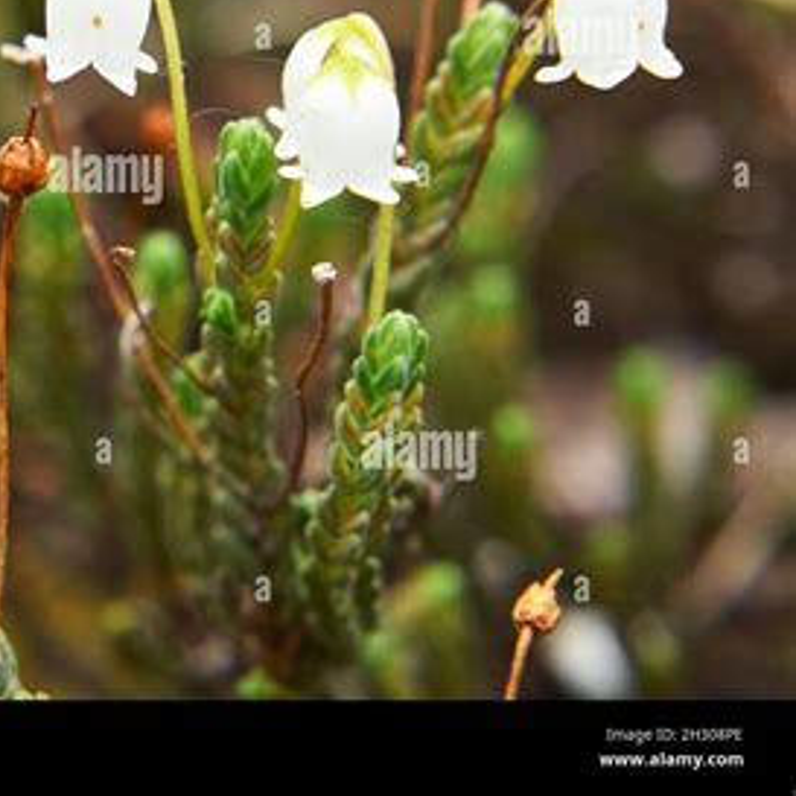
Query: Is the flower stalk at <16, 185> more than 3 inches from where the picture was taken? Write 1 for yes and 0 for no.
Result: 1
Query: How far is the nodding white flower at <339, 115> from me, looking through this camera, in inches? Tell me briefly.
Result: It's roughly 6.2 inches from the lens.
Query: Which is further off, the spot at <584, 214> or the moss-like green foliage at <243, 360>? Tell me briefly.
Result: The spot at <584, 214> is more distant.
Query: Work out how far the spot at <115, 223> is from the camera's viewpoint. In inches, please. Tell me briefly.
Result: Roughly 8.5 inches from the viewpoint.
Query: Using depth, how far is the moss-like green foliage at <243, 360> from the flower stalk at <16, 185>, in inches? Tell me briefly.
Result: roughly 0.7 inches
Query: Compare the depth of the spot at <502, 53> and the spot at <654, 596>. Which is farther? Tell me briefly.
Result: The spot at <654, 596> is further away.
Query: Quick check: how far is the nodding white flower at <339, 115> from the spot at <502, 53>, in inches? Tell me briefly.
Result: Best guess: 0.7 inches.
